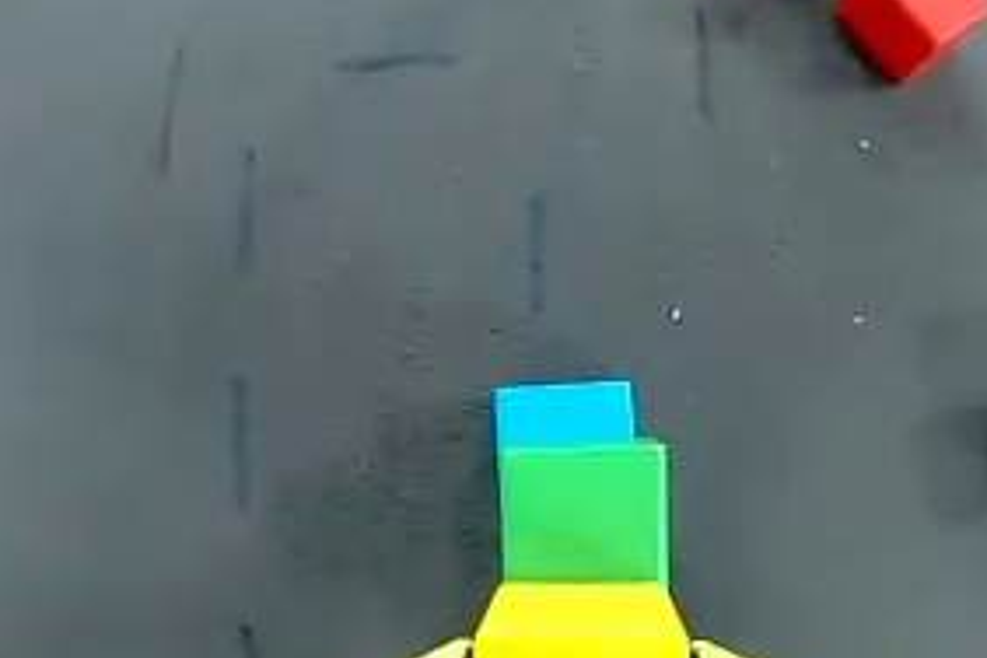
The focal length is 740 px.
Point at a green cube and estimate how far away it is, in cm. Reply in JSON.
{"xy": [582, 505], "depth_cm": 12.9}
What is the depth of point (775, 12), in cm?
19.4
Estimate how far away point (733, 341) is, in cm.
18.9
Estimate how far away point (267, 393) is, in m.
0.19
